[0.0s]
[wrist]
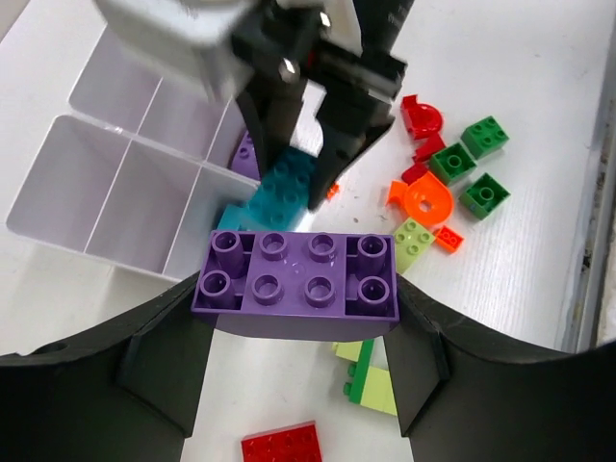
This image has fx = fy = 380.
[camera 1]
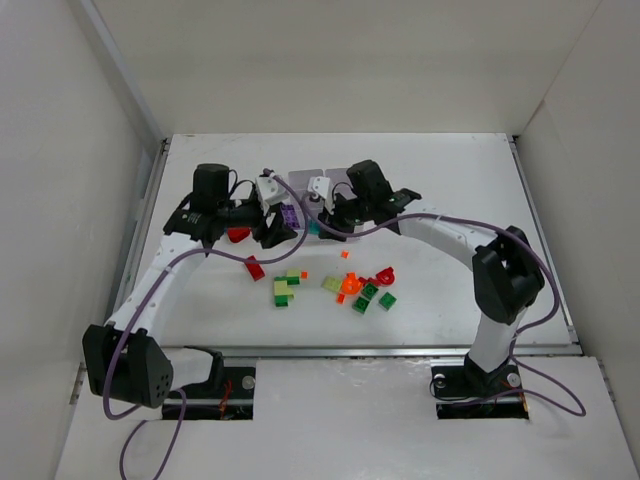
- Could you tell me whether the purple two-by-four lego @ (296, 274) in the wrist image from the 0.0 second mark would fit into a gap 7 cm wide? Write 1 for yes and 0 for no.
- 1
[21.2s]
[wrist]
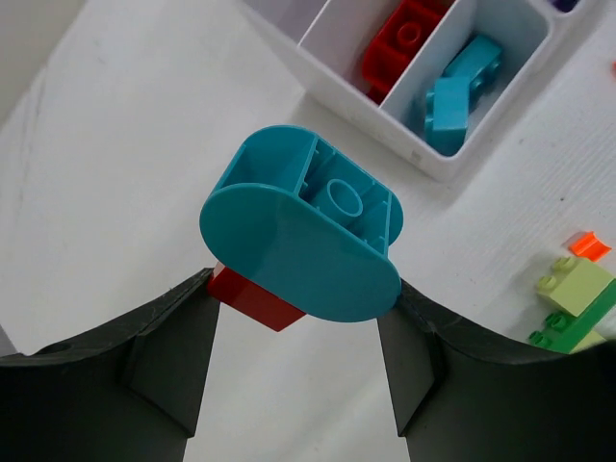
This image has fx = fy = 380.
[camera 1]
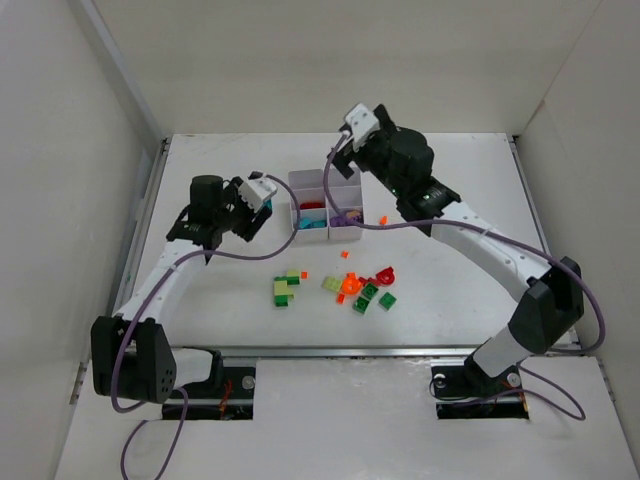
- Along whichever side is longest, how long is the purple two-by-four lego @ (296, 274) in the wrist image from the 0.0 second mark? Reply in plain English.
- Probably 6.3 cm.
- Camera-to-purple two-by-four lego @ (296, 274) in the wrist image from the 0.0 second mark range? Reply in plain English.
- Maybe 11.9 cm.
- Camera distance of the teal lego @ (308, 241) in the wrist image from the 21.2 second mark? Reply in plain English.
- Looks like 10.1 cm.
